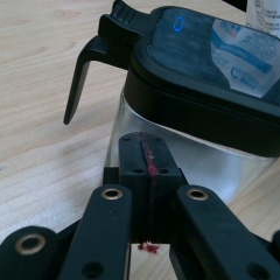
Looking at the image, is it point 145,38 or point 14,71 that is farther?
point 14,71

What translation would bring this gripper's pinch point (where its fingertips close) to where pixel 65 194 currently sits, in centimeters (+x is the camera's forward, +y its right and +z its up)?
(2.8, -4.1, -2.4)

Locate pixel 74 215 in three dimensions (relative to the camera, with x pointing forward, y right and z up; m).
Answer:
(0.135, -0.036, -0.041)

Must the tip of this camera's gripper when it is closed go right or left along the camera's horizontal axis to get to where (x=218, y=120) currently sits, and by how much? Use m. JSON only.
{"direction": "right", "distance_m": 0.031}

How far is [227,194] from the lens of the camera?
109 millimetres

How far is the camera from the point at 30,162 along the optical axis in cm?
15.0

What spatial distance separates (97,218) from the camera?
6.2cm

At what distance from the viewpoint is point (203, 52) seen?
10.7 cm

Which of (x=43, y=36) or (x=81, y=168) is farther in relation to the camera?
(x=43, y=36)

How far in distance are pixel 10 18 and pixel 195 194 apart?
28.4 cm

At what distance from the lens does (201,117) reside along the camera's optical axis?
9.7 cm

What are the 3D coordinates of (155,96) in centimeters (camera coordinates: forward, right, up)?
(9.4, 0.5, 1.6)

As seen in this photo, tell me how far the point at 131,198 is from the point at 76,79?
71mm

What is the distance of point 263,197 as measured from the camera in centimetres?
17.8

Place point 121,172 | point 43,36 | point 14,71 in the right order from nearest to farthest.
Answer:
point 121,172 < point 14,71 < point 43,36

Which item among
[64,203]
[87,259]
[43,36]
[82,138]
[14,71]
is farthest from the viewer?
[43,36]

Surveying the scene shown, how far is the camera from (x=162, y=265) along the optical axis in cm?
13.0

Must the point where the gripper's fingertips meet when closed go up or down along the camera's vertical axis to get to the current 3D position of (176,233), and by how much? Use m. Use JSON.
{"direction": "down", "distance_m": 0.021}

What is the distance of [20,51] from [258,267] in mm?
243

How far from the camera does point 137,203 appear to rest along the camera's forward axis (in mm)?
80

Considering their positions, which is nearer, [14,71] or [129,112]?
[129,112]

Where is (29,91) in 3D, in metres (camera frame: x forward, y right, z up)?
(0.191, -0.087, 0.038)

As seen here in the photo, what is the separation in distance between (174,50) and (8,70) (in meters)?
0.160

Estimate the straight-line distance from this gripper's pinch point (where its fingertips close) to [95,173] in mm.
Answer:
52

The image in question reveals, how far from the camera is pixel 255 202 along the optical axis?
0.174 meters

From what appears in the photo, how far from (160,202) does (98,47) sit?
0.071m

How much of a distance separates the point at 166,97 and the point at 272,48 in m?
0.067
